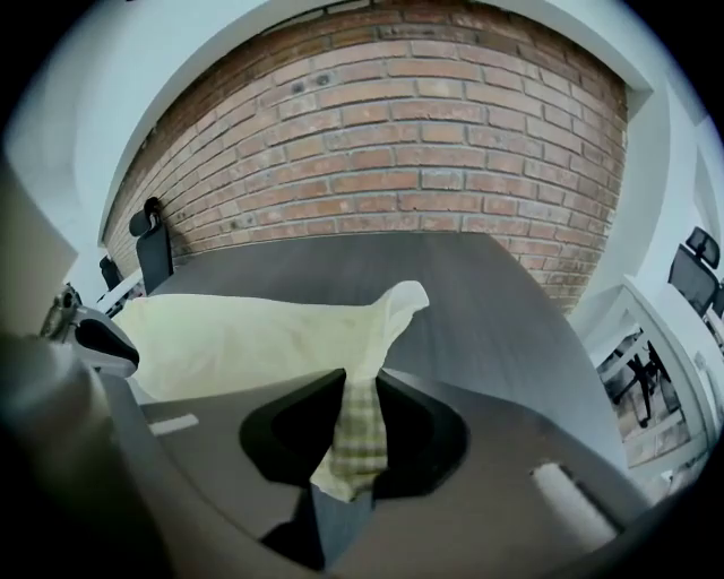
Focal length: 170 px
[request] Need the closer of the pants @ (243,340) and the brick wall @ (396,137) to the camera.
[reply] The pants is nearer the lens.
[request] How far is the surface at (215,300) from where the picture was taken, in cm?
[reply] The depth is 30.6 centimetres.
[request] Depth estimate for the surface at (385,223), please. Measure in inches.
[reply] The surface at (385,223) sits about 18.6 inches away.
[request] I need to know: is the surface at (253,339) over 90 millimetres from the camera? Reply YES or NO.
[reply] YES
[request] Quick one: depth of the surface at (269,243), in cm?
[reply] About 54.8 centimetres.
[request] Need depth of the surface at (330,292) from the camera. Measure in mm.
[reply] The depth is 288 millimetres.
